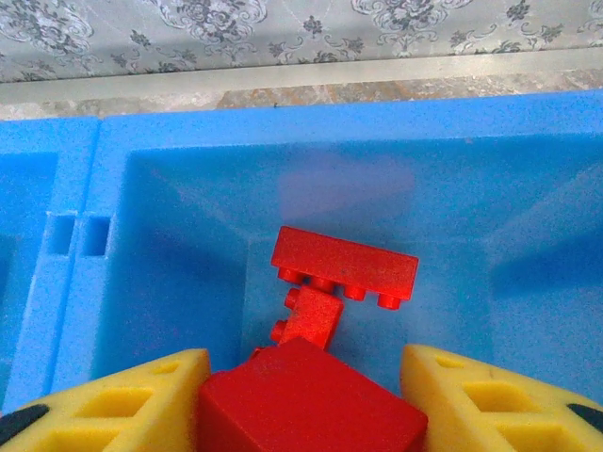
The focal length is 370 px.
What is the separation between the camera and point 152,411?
2.46 inches

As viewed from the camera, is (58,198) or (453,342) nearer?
(58,198)

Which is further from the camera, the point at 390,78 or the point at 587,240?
the point at 390,78

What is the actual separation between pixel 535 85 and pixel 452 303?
0.438 feet

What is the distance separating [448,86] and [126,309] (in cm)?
20.6

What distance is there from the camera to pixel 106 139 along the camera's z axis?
0.345 ft

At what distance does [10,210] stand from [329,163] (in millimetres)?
159

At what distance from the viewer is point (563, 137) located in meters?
0.087

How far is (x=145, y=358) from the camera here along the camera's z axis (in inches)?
4.40

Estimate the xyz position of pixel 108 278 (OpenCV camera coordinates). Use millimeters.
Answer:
(-51, 14, 97)

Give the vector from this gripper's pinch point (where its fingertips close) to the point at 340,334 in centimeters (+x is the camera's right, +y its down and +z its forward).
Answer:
(1.8, 1.9, 9.2)

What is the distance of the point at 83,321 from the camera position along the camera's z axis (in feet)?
0.305

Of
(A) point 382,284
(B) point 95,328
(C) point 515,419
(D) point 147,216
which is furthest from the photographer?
(A) point 382,284

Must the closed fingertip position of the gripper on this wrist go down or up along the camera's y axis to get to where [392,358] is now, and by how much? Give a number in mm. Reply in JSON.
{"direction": "down", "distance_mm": 29}

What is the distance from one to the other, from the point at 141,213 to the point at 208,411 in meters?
0.061

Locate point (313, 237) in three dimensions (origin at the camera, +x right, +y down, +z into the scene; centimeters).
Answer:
(0.5, 0.5, 16.8)

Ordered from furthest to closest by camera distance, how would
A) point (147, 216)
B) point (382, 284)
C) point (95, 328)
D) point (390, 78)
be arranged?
point (390, 78) → point (382, 284) → point (147, 216) → point (95, 328)

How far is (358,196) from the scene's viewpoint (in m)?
0.131

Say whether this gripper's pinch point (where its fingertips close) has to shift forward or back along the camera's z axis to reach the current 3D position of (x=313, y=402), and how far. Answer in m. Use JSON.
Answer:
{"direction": "back", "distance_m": 0.019}

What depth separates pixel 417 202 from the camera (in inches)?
5.32

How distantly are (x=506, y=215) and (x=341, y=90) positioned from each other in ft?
0.418

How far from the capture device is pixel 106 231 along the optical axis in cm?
10.3

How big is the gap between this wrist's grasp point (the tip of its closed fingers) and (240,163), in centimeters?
5.9

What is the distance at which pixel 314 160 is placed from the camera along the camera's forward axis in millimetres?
105

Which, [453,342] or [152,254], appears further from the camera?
[453,342]

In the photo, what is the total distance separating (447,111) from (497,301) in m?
0.115

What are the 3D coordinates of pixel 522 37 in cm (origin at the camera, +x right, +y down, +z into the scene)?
(13.1, -11.3, 21.7)
